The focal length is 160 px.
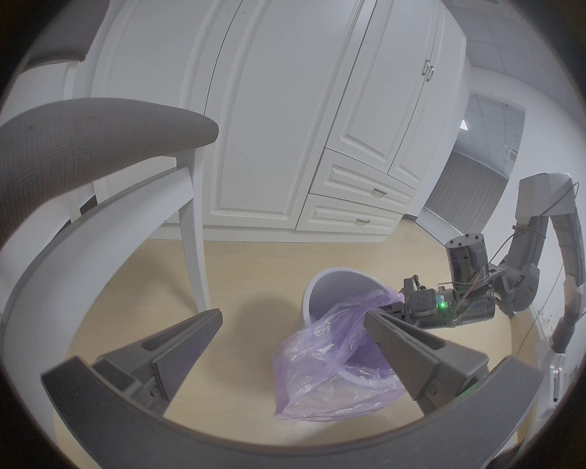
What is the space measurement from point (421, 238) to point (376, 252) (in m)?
1.191

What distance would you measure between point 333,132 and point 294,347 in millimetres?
610

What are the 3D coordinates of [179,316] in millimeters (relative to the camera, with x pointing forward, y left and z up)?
(339, 302, -217)

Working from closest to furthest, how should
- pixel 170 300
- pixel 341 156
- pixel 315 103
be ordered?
pixel 170 300 < pixel 315 103 < pixel 341 156

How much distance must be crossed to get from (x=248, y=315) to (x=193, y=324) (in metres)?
0.398

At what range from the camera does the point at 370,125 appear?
50.5 centimetres

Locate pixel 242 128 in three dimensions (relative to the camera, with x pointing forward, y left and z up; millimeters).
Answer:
(398, 147, 315)

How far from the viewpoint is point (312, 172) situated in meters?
0.565

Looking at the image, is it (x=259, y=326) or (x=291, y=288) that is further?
(x=291, y=288)

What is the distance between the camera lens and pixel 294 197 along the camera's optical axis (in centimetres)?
61.1

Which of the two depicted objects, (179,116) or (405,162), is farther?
(405,162)

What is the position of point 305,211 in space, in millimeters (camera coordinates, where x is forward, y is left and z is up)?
(672, -58, 101)

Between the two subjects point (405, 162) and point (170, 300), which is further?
point (405, 162)

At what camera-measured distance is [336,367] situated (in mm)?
158

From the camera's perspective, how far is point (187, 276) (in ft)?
1.467

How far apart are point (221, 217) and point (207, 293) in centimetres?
32.9

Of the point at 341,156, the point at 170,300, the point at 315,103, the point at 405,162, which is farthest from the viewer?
the point at 405,162

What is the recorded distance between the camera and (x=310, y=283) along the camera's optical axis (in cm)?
26.5

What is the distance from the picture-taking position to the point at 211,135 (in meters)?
0.124

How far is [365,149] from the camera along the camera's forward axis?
568mm

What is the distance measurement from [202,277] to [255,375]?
10.29 inches

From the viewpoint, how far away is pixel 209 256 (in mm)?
548

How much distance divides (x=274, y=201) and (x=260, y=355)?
19.66 inches
